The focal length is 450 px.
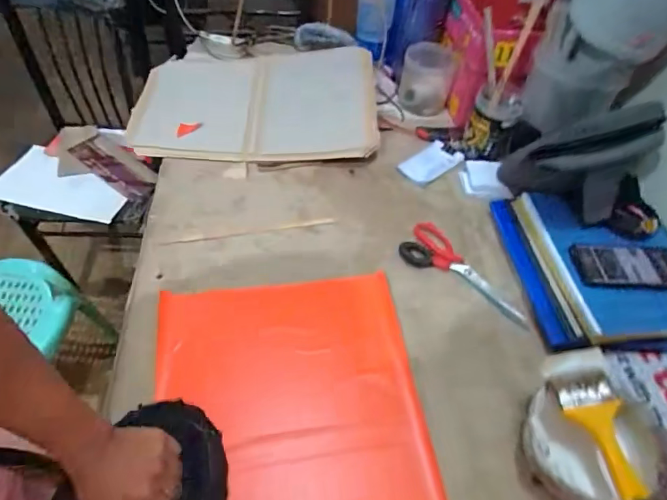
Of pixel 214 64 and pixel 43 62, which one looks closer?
pixel 214 64

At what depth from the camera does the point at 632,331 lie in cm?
63.5

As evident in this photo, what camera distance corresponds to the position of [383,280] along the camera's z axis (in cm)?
69.8

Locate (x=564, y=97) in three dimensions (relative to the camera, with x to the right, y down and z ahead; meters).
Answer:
(0.396, -0.262, 0.765)

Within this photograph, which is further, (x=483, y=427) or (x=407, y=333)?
(x=407, y=333)

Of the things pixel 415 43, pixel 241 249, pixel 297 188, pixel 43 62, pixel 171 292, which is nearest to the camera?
pixel 171 292

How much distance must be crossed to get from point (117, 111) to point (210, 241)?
96.6 centimetres

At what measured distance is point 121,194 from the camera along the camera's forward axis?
1.230 m

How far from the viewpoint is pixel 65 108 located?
4.643 feet

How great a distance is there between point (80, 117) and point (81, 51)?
23.6 centimetres

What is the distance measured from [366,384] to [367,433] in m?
0.066

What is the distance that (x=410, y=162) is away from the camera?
0.878m

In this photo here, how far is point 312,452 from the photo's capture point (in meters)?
0.542

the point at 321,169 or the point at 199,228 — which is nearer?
the point at 199,228

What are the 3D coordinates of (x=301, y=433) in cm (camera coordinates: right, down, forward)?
(-4.1, 23.0, 56.0)

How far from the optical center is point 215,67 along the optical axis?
3.509ft

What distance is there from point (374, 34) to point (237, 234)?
1.965ft

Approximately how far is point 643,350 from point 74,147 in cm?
147.6

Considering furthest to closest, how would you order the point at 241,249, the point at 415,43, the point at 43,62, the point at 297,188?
the point at 43,62 > the point at 415,43 > the point at 297,188 > the point at 241,249

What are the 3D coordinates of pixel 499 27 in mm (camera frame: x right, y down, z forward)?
(312, -417, 835)

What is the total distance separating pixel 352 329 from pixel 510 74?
1.844 feet

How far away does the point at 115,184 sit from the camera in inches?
49.23

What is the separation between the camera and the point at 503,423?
1.912ft
